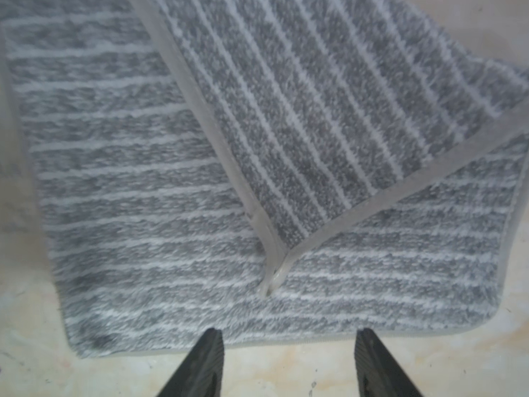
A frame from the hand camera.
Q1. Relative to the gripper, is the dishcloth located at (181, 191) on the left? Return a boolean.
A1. true

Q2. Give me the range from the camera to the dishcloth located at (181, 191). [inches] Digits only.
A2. 4.8

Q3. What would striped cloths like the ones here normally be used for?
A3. They are normally used for wiping and cleaning surfaces or dishes.

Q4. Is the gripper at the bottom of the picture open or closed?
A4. Open

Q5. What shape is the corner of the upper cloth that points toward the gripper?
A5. A pointed V shape

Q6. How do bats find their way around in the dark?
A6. Many bats use echolocation, making high-pitched sounds and listening for the echoes.

